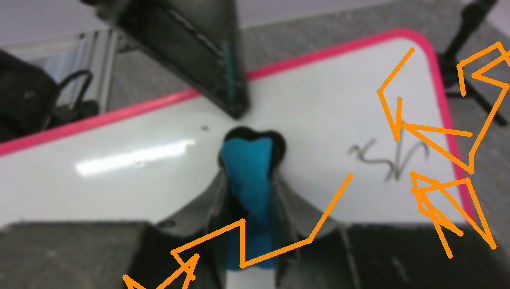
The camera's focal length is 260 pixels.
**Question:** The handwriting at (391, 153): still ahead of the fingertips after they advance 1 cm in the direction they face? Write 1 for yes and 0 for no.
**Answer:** 1

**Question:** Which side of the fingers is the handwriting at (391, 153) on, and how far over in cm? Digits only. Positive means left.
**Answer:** -9.1

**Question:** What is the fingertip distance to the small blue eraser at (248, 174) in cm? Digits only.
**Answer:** 1.7

